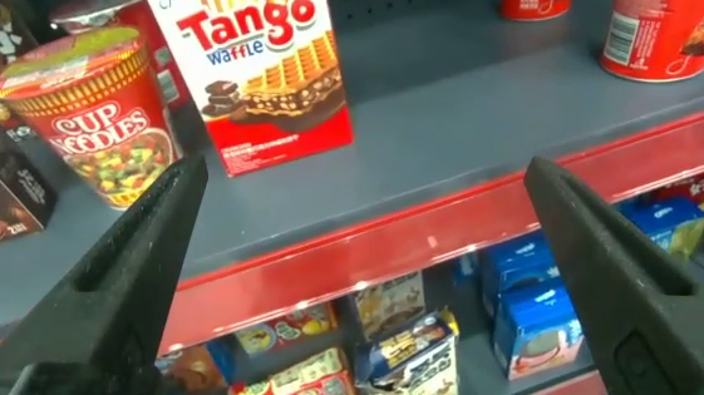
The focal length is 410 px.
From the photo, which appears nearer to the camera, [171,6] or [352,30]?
[171,6]

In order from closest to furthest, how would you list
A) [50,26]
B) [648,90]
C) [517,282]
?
1. [648,90]
2. [50,26]
3. [517,282]

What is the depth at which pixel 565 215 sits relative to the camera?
0.105 m

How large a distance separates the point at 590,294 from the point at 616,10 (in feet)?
0.979

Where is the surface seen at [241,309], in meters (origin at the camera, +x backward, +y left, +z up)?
(-0.249, 0.068, -0.069)

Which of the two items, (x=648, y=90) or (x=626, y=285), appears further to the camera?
(x=648, y=90)

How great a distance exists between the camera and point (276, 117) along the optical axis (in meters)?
0.280

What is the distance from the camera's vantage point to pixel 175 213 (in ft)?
0.340

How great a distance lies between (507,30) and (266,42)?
0.910 feet

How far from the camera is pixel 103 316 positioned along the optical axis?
71 millimetres

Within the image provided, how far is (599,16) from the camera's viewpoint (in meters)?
0.404

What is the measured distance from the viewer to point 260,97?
10.55 inches

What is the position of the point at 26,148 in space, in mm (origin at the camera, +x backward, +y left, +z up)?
(-379, 317, 48)

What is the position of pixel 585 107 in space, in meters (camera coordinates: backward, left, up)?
(-0.303, -0.169, 0.066)

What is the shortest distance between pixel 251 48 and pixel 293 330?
0.509m

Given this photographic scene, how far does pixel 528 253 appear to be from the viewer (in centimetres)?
56.2

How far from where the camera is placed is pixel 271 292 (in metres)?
0.250

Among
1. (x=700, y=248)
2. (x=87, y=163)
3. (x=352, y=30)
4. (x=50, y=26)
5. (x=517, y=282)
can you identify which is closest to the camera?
(x=87, y=163)

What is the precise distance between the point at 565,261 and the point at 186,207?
102 mm

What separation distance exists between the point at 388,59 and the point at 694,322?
370mm

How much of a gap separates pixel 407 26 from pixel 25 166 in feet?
1.264

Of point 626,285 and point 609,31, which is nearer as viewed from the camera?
point 626,285

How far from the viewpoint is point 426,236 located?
26.2cm
